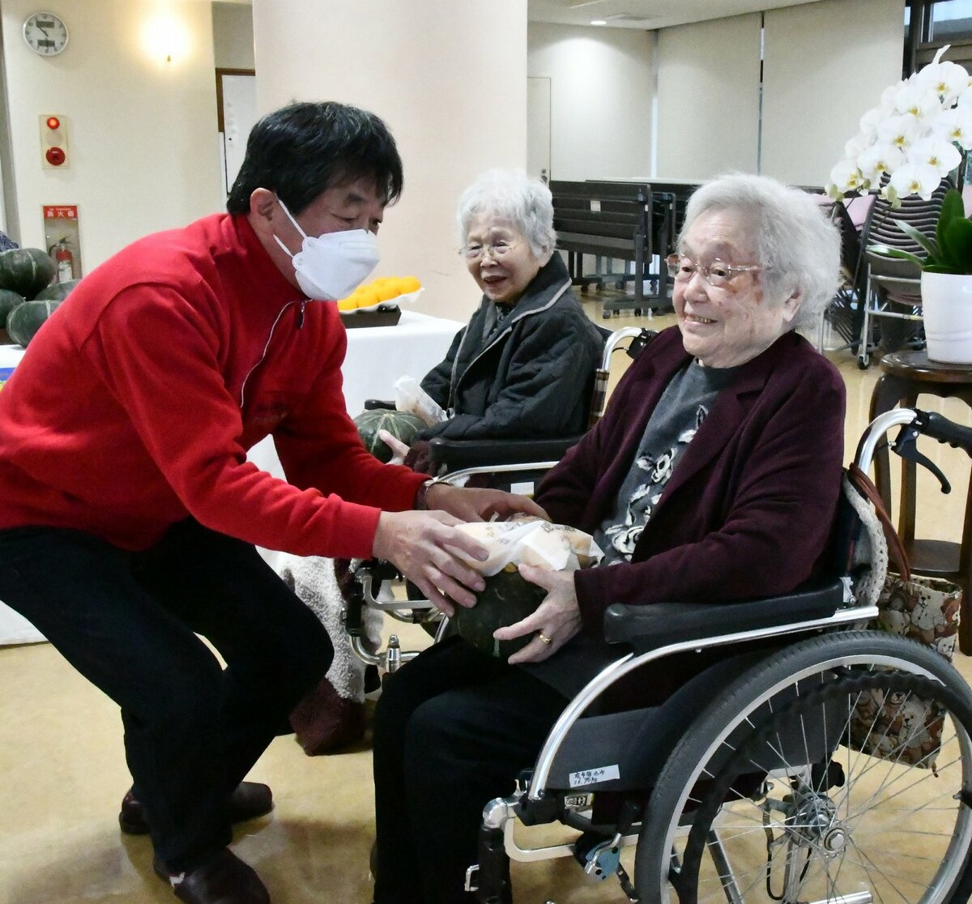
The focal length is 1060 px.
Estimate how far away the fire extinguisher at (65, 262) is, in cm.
834.4
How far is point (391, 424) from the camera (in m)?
2.494
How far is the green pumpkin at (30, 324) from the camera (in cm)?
293.2
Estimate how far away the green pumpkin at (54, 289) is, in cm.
323.6
